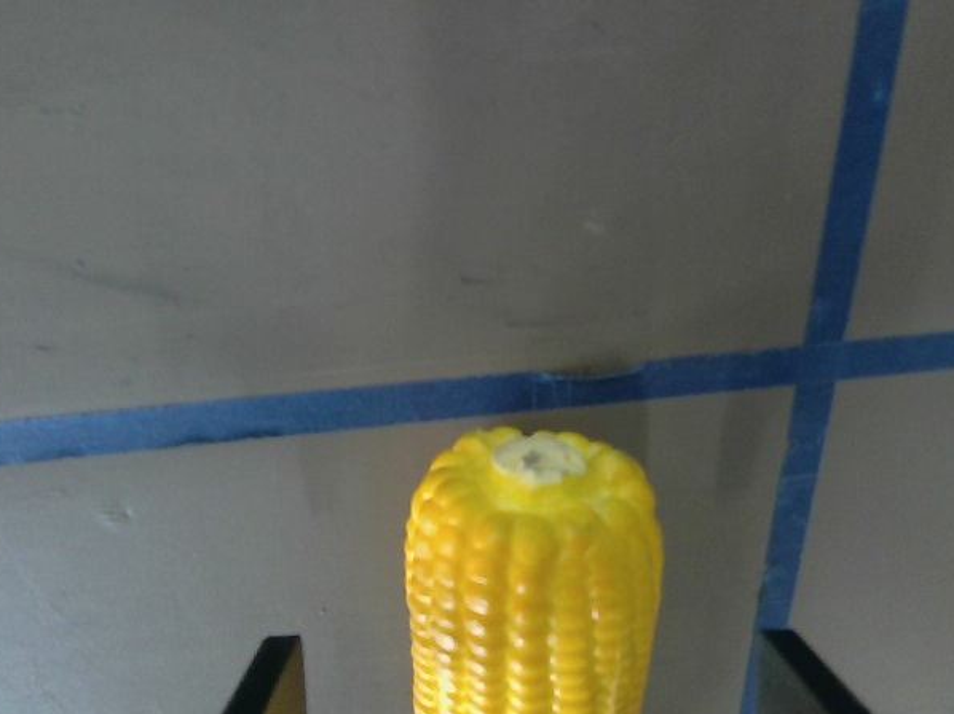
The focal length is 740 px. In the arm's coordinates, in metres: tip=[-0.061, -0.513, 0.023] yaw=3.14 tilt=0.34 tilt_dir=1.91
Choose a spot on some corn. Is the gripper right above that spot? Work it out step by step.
Corn: at (533, 549)
Going straight down, the gripper lands at: (522, 649)
Error right in the image ~ -0.003 m
Error up in the image ~ 0.041 m
Image right, in the arm's axes = (cos(yaw), sin(yaw)) = (cos(3.14), sin(3.14)) = (-1.000, 0.002)
Image up, in the arm's axes = (-sin(yaw), cos(yaw)) = (-0.002, -1.000)
Move = error right * image right + error up * image up = -0.003 * (-1.000, 0.002) + 0.041 * (-0.002, -1.000) = (0.003, -0.041) m
Goal = tip + move = (-0.061, -0.513) + (0.003, -0.041) = (-0.058, -0.554) m
Distance to move = sqrt(0.003**2 + (-0.041)**2) = 0.041 m
Lined up (within 0.02 m)? 0.041 >= 0.02, so no
